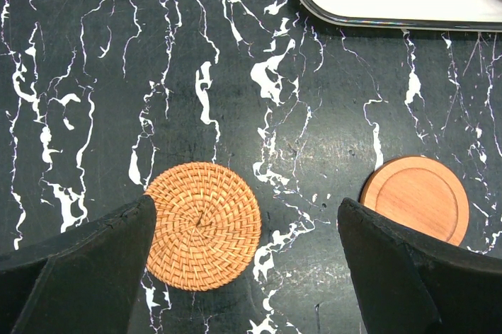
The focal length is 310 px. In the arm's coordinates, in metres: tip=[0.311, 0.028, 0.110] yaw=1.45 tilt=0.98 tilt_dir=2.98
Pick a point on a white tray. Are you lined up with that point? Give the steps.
White tray: pixel (469, 12)
Going straight down, the gripper lands at: (239, 201)
Gap right in the picture ≈ 0.194 m
Gap up in the picture ≈ 0.161 m
Picture right, in the arm's axes = (cos(yaw), sin(yaw)) = (cos(1.45), sin(1.45)) = (0.121, 0.993)
Picture up, in the arm's axes = (-sin(yaw), cos(yaw)) = (-0.993, 0.121)
Move = gap right × picture right + gap up × picture up = 0.194 × (0.121, 0.993) + 0.161 × (-0.993, 0.121) = (-0.136, 0.212) m
Goal = tip + move = (0.311, 0.028) + (-0.136, 0.212) = (0.175, 0.240) m
Distance to move = √((-0.136)² + 0.212²) = 0.252 m
Lined up (within 0.02 m)? 0.252 ≥ 0.02, so no
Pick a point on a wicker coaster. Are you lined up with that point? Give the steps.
Wicker coaster: pixel (207, 234)
Going straight down, the gripper lands at: (239, 201)
Gap right in the picture ≈ -0.025 m
Gap up in the picture ≈ -0.025 m
Picture right, in the arm's axes = (cos(yaw), sin(yaw)) = (cos(1.45), sin(1.45)) = (0.121, 0.993)
Picture up, in the arm's axes = (-sin(yaw), cos(yaw)) = (-0.993, 0.121)
Move = gap right × picture right + gap up × picture up = -0.025 × (0.121, 0.993) + (-0.025) × (-0.993, 0.121) = (0.022, -0.028) m
Goal = tip + move = (0.311, 0.028) + (0.022, -0.028) = (0.333, 0.000) m
Distance to move = √(0.022² + (-0.028)²) = 0.036 m
Lined up (within 0.02 m)? 0.036 ≥ 0.02, so no
